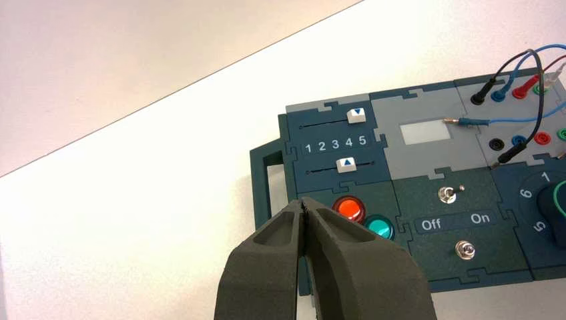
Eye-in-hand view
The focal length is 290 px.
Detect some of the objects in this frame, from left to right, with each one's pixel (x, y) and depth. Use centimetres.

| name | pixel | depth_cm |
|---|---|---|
| blue cable | [498, 95] | 31.1 |
| black cable | [505, 157] | 27.3 |
| red cable | [520, 93] | 31.2 |

